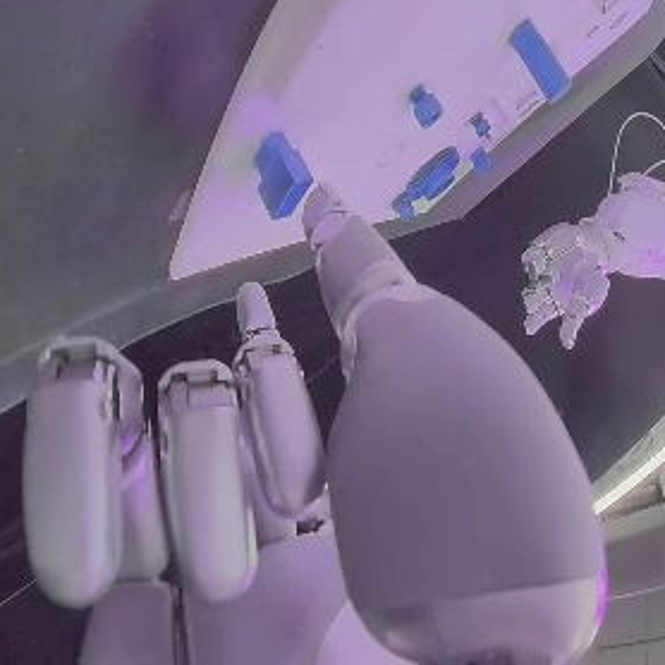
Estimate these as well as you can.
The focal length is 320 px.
What's the depth of the surface at 589,355 in this frame?
Options: 165.0cm | 444.1cm | 100.6cm | 270.7cm
100.6cm
I want to know how far the surface at 70,240 is from the camera.
Options: 18.1cm | 10.9cm | 6.5cm | 30.3cm
10.9cm
Which is nearer to the camera, would you say: the surface at 297,254 or the surface at 123,168?
Options: the surface at 297,254 | the surface at 123,168
the surface at 123,168
I'm trying to figure out if the surface at 147,34 or the surface at 525,20 is closer to the camera. Which?
Options: the surface at 525,20 | the surface at 147,34
the surface at 147,34
What's the straight distance from the surface at 340,3 over to the surface at 123,168?
Options: 9.0cm | 15.1cm | 42.7cm | 25.4cm
9.0cm
what is distance of the surface at 340,3 to the camera
Options: 2.1cm | 4.0cm | 7.8cm | 1.1cm
7.8cm
